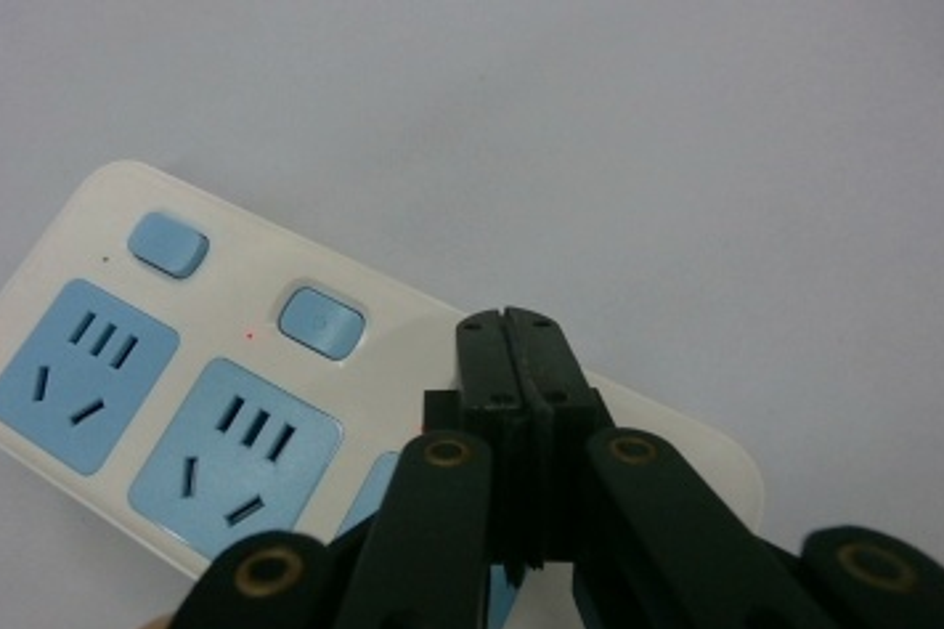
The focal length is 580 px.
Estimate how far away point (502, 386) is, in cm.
8.3
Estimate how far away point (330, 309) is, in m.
0.122
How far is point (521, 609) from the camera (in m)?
0.086
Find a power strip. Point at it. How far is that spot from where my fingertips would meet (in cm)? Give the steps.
Where the fingertips would meet: at (505, 357), depth ≈ 11.4 cm
Power strip: at (197, 364), depth ≈ 12.2 cm
Forward = object depth - fingertip depth = 12.2 - 11.4 = 0.8 cm
Right of the fingertips ≈ -6.4 cm
Down from the fingertips ≈ 0.2 cm
Total distance = sqrt(forward^2 + right^2 + down^2) = sqrt(0.8^2 + (-6.4)^2 + 0.2^2) = 6.5 cm
